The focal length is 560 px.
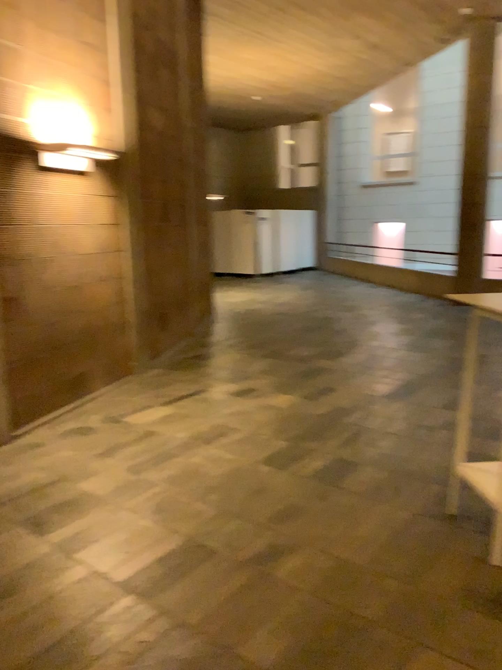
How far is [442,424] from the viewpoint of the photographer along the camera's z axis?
429 centimetres

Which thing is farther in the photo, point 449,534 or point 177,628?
point 449,534

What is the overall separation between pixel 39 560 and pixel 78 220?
291 centimetres

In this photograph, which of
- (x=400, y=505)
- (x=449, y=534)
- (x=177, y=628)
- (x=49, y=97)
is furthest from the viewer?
(x=49, y=97)

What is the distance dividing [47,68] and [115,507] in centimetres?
328

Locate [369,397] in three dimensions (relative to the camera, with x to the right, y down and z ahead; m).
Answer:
(1.02, 0.57, 4.88)

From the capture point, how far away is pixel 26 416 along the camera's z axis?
14.1ft

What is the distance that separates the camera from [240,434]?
4137 mm

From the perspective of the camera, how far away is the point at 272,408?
4.68 m

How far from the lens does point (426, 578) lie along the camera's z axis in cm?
244

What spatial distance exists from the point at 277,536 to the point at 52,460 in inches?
69.3

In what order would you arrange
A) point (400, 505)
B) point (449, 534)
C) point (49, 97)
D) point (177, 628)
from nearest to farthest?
point (177, 628)
point (449, 534)
point (400, 505)
point (49, 97)

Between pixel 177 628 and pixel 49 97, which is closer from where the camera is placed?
pixel 177 628

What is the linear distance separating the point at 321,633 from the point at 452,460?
1588 millimetres

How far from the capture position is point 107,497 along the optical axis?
3.23m

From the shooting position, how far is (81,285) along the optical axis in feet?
15.6

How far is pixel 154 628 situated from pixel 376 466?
1.85 m

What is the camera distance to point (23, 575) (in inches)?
99.6

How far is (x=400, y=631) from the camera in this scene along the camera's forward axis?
2.15 meters

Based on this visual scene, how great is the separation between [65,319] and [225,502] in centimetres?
228

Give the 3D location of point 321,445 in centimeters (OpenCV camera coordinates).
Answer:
(49, 78, 392)

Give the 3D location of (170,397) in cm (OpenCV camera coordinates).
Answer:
(-73, 58, 496)

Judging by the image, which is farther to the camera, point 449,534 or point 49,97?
point 49,97
